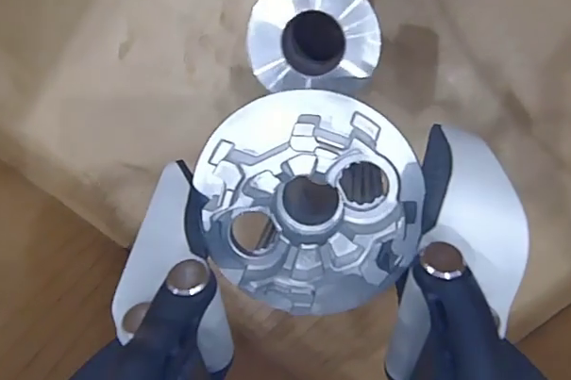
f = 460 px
Is the machined metal disc wider than 0.13 meters in width? Yes or no?
Answer:
No
Relative to the flanged metal bushing near (x=315, y=40), how far left/right, up/down and forward/back is the machined metal disc near (x=303, y=222), using the camera's directions?
Answer:
Left by 0.002 meters, down by 0.050 meters, back by 0.030 meters
